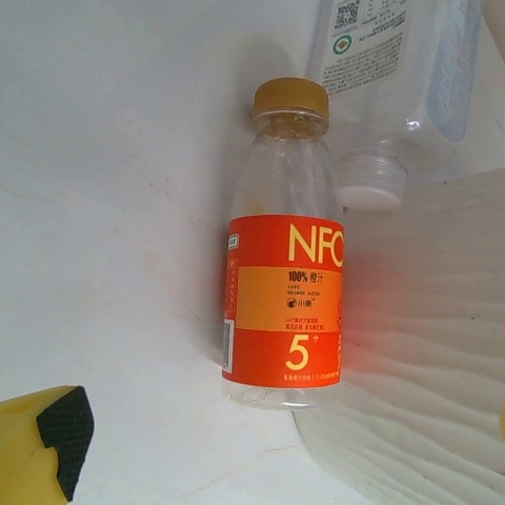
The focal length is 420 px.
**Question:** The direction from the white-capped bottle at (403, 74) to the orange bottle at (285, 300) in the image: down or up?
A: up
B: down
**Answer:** B

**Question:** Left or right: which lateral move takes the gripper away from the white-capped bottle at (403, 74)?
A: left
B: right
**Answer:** A

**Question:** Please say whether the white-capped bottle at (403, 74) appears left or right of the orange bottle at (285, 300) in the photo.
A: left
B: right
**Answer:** B

